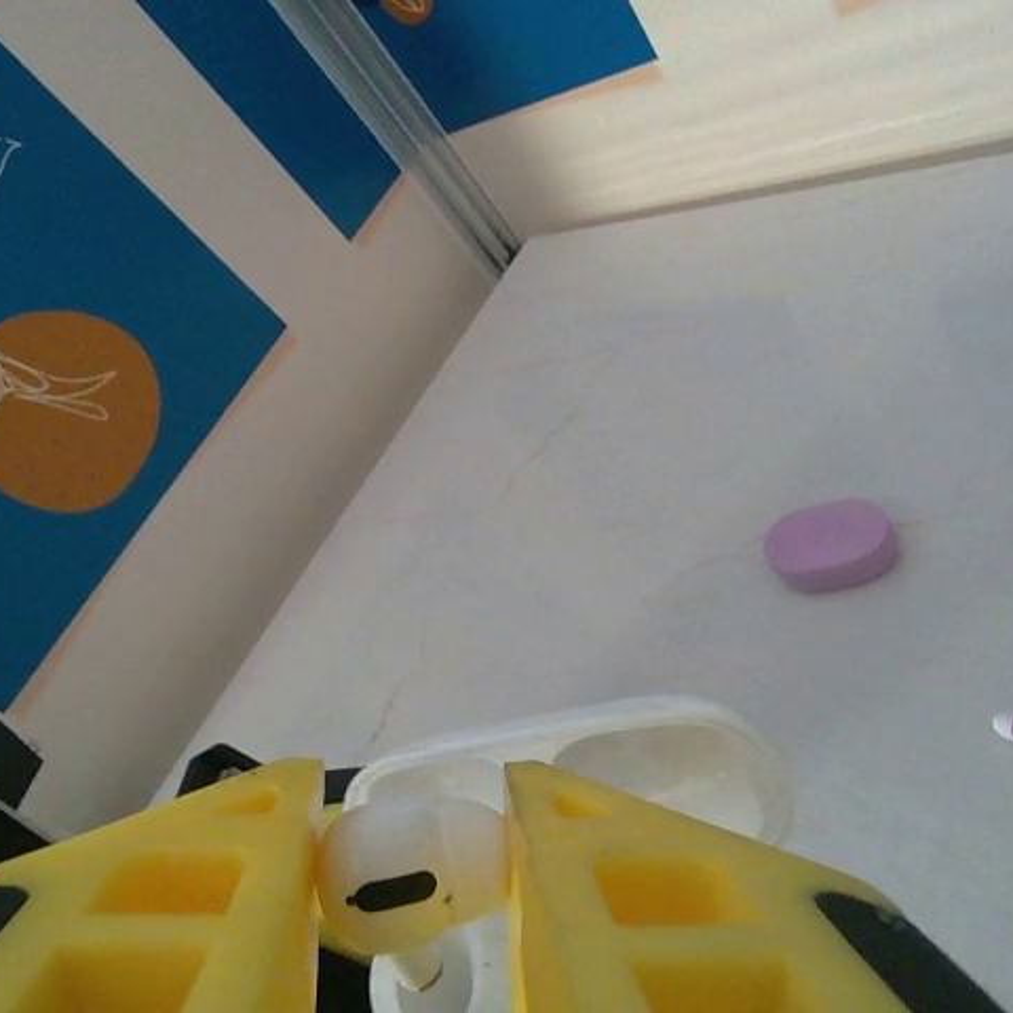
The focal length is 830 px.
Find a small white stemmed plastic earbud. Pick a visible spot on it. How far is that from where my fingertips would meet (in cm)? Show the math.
Where the fingertips would meet: at (417, 803), depth ~ 9.4 cm
Small white stemmed plastic earbud: at (412, 866), depth ~ 7.7 cm
Ahead = object depth - fingertip depth = 7.7 - 9.4 = -1.7 cm
Right of the fingertips ~ -0.1 cm
Down from the fingertips ~ 0.0 cm
Distance = sqrt(ahead**2 + right**2 + down**2) = sqrt((-1.7)**2 + (-0.1)**2 + 0.0**2) = 1.7 cm
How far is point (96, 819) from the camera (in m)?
0.720
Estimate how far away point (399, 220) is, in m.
0.836
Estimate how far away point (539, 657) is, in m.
0.519
